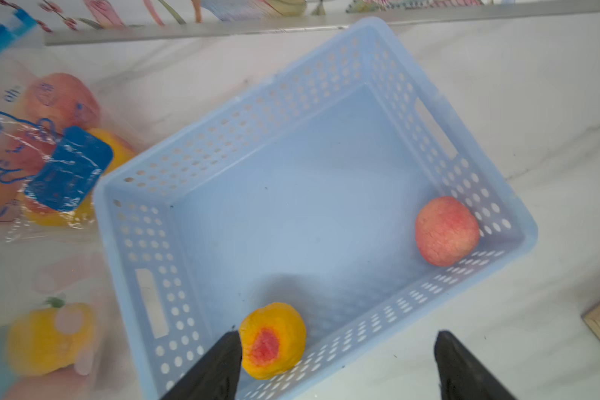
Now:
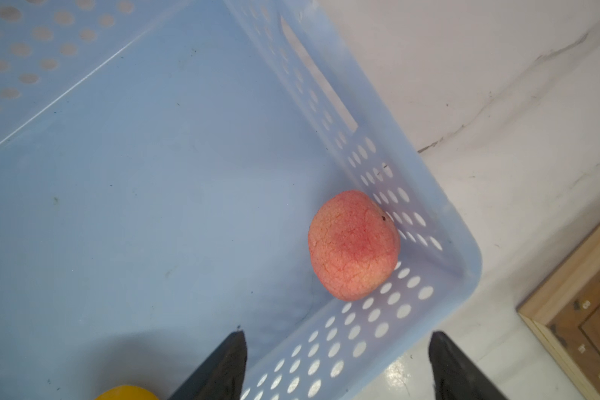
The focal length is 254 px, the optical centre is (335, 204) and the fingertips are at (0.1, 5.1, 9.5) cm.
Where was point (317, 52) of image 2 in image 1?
[439, 115]
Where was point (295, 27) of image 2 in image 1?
[427, 103]
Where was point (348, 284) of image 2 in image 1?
[446, 245]
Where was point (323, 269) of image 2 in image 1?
[428, 236]
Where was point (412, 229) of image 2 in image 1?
[489, 221]
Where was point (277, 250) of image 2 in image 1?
[389, 235]
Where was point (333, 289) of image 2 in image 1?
[433, 251]
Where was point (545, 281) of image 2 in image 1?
out of view
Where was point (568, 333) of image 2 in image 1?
out of view
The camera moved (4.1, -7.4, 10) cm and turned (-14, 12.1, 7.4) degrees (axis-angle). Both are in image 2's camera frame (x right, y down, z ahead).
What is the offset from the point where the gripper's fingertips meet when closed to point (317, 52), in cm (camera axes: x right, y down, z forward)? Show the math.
Same point in image 1: (439, 115)
Lens distortion: small
With the camera's turn undone = (439, 115) rotated by (14, -12.1, -7.4) degrees = (373, 35)
Shift in x = 373 - 317 = 56 px
Pixels from centre = 373 - 335 = 38 px
Depth = (focal length * move right - pixels from centre * move ahead) / shift = (254 * 4.1 - 38 * 10) / 56 = (1041.4 - 380) / 56 = 661.4 / 56 = 11.8 cm
Right of the camera ~ -0.8 cm
Down from the camera ~ -6.6 cm
Offset = (right, down, depth) - fingertips = (-0.8, -6.6, 11.8) - (0.1, 5.1, 9.5) = (-0.9, -11.7, 2.3) cm
Between the fingers? no
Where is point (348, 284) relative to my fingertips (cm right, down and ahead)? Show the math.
Same point in image 1: (446, 245)
Lens distortion: small
With the camera's turn undone = (446, 245) rotated by (14, -12.1, -7.4) degrees = (386, 172)
Shift in y = 172 - 284 = -112 px
Pixels from centre = 172 - 204 = -32 px
Depth = (focal length * move down - pixels from centre * move ahead) / shift = (254 * (-7.4) - (-32) * 10) / (-112) = (-1879.6 - (-320)) / (-112) = -1559.6 / (-112) = 13.9 cm
Right of the camera ~ 0.7 cm
Down from the camera ~ 4.1 cm
Offset = (right, down, depth) - fingertips = (0.7, 4.1, 13.9) - (0.1, 5.1, 9.5) = (0.6, -1.0, 4.4) cm
Between the fingers? no
